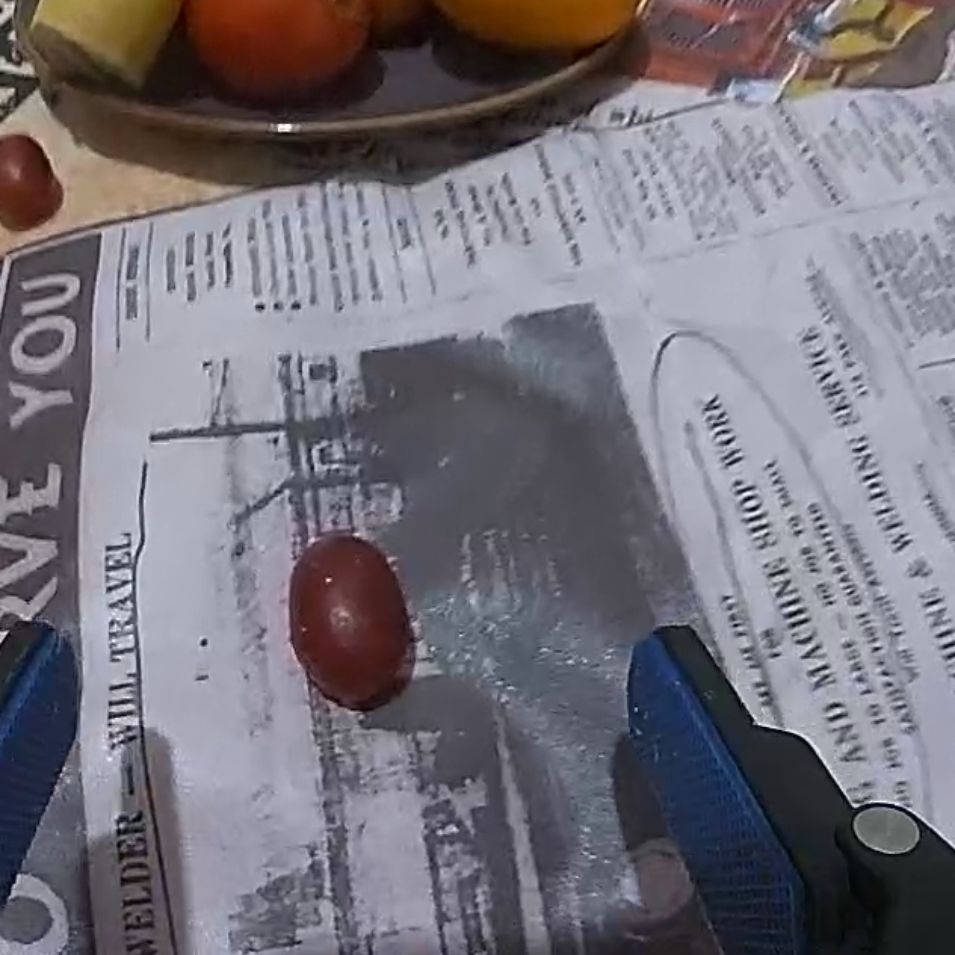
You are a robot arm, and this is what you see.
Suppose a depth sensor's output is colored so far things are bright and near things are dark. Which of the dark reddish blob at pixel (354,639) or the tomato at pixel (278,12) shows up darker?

the dark reddish blob

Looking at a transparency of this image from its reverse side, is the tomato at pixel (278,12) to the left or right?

right

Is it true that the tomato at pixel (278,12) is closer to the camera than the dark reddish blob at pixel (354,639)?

no

